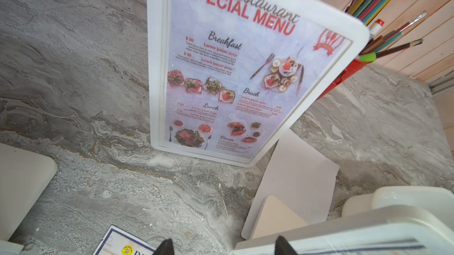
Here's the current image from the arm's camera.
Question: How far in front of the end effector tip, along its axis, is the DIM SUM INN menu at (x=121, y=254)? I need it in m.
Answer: 0.078 metres

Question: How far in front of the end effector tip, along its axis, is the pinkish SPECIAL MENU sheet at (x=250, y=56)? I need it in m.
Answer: 0.104 metres

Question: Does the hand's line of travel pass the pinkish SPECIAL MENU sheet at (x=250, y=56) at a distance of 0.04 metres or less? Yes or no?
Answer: no

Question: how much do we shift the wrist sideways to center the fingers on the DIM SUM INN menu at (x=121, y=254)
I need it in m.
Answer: left 0.128 metres

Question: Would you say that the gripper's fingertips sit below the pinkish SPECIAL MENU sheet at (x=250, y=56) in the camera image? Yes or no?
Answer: yes

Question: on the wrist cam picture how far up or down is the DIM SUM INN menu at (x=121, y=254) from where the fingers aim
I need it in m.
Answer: down 0.127 metres

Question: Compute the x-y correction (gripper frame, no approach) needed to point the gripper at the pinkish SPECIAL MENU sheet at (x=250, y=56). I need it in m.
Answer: right 0.022 metres, up 0.083 metres

